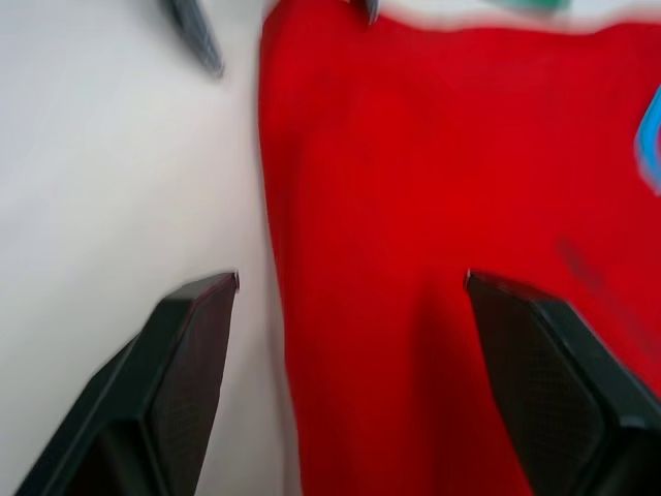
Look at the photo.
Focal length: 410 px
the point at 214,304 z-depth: 3.2 inches
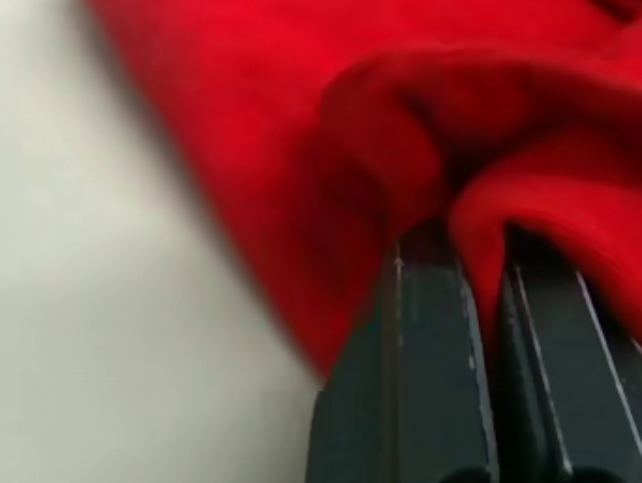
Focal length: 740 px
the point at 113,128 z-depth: 4.6 inches
